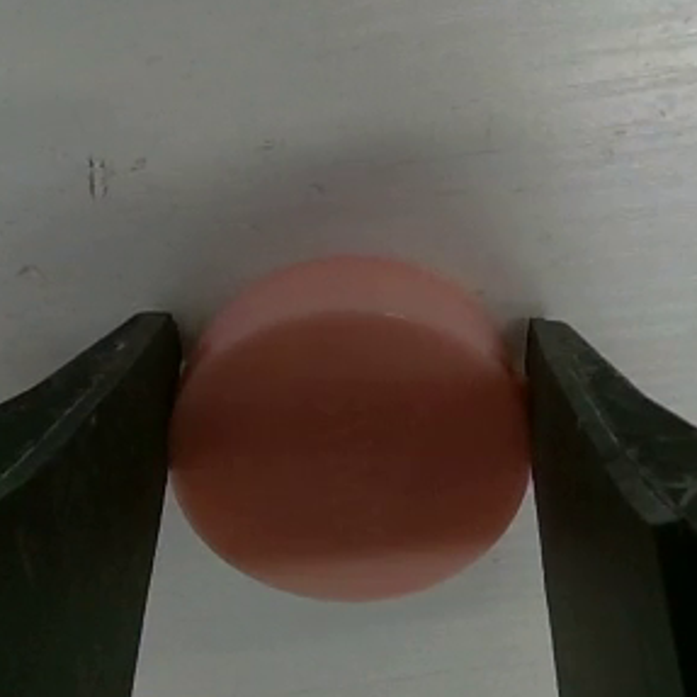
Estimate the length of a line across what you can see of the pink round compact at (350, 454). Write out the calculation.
Actual span ≈ 5.4 cm
Opposite edges: (350, 256), (350, 601)
Span in pixels = 601 − 256 = 345 px
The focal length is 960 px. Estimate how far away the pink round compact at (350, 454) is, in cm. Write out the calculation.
Distance = focal length × actual span ÷ span in pixels = 960 × 5.4 ÷ 345 = 15.0 cm
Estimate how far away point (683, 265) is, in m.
0.149
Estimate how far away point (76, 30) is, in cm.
13.2
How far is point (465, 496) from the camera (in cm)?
14.1
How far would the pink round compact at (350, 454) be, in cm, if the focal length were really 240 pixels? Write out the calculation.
Distance = focal length × actual span ÷ span in pixels = 240 × 5.4 ÷ 345 = 3.8 cm
